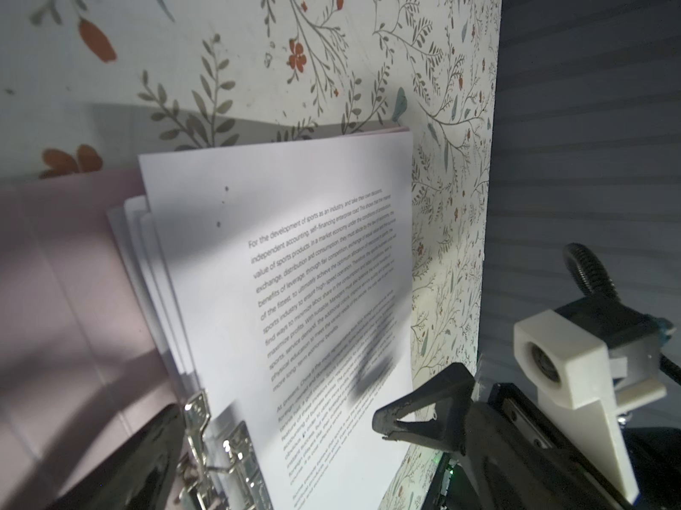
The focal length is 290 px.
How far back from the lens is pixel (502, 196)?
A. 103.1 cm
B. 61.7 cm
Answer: B.
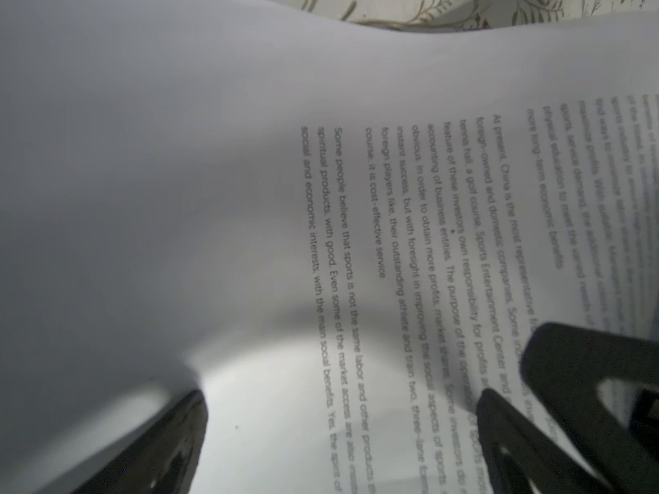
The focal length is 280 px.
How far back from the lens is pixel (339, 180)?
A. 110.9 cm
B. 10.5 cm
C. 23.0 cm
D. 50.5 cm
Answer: B.
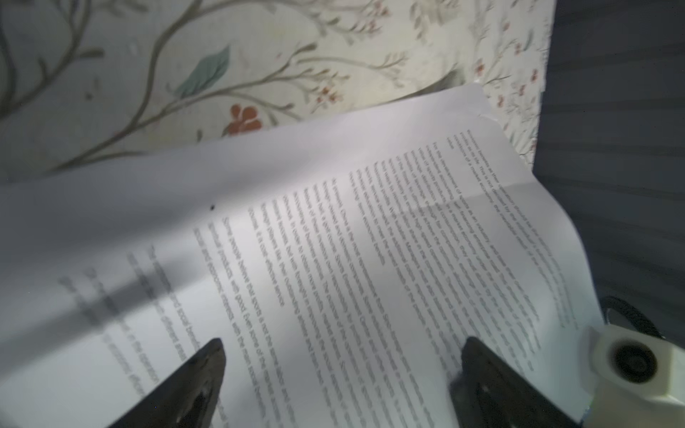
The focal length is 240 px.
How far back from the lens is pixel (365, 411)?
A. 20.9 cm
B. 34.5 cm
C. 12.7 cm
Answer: C.
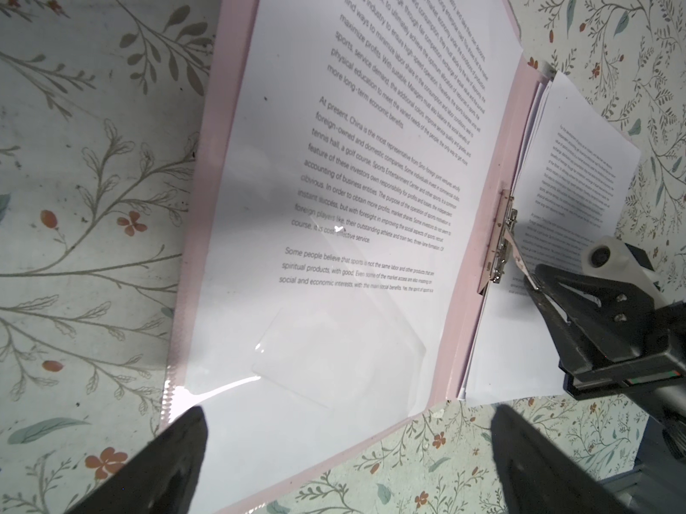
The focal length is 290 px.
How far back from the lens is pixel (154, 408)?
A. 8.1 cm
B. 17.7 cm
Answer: B.
